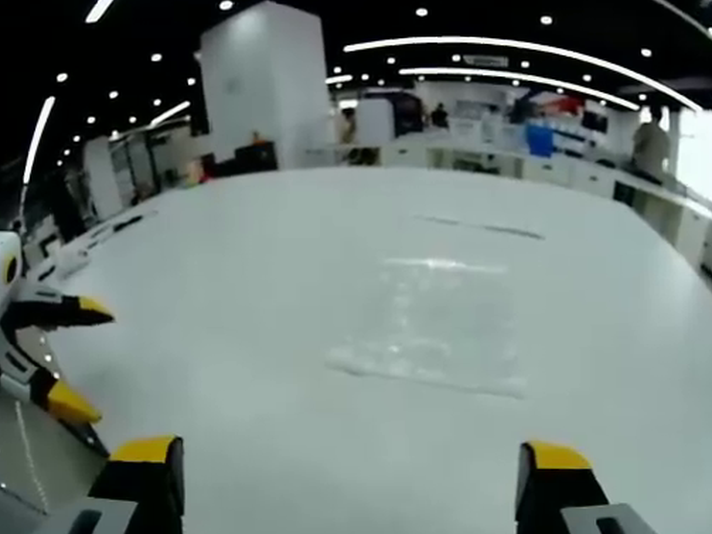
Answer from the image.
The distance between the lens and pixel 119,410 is 0.197 m.
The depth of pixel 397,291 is 0.350 m.
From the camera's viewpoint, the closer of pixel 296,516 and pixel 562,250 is pixel 296,516.
